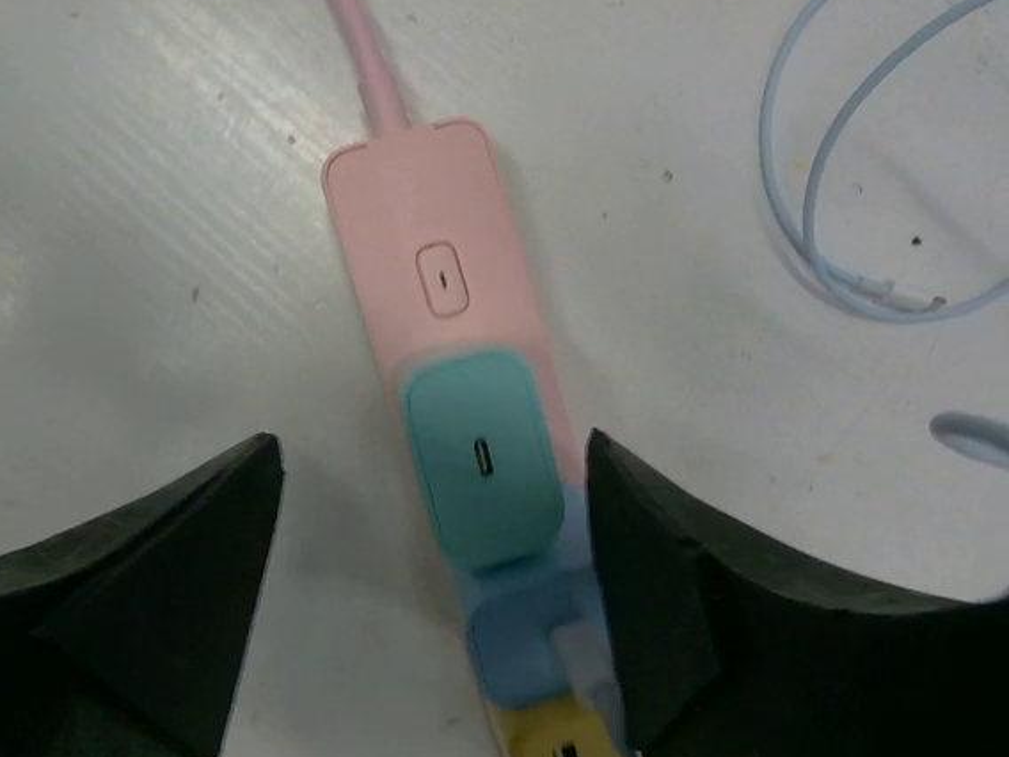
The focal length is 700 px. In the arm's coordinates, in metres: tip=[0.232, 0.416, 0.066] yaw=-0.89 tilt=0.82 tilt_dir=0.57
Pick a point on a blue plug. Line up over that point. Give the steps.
Blue plug: at (530, 645)
Going straight down, the gripper lands at: (430, 452)
Offset right in the image ≈ 0.020 m
Offset up in the image ≈ -0.038 m
Image right, in the arm's axes = (cos(yaw), sin(yaw)) = (cos(-0.89), sin(-0.89)) = (0.629, -0.777)
Image up, in the arm's axes = (-sin(yaw), cos(yaw)) = (0.777, 0.629)
Move = offset right × image right + offset up × image up = 0.020 × (0.629, -0.777) + (-0.038) × (0.777, 0.629) = (-0.017, -0.039) m
Target = tip + move = (0.232, 0.416) + (-0.017, -0.039) = (0.215, 0.377) m
Length of the move = √((-0.017)² + (-0.039)²) = 0.043 m
Already lined up (within 0.02 m)? 0.043 ≥ 0.02, so no
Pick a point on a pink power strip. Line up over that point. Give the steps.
Pink power strip: at (437, 210)
Going straight down, the gripper lands at: (430, 452)
Offset right in the image ≈ 0.004 m
Offset up in the image ≈ 0.054 m
Image right, in the arm's axes = (cos(yaw), sin(yaw)) = (cos(-0.89), sin(-0.89)) = (0.629, -0.777)
Image up, in the arm's axes = (-sin(yaw), cos(yaw)) = (0.777, 0.629)
Move = offset right × image right + offset up × image up = 0.004 × (0.629, -0.777) + 0.054 × (0.777, 0.629) = (0.044, 0.031) m
Target = tip + move = (0.232, 0.416) + (0.044, 0.031) = (0.276, 0.447) m
Length of the move = √(0.044² + 0.031²) = 0.054 m
Already lined up (within 0.02 m)? 0.054 ≥ 0.02, so no
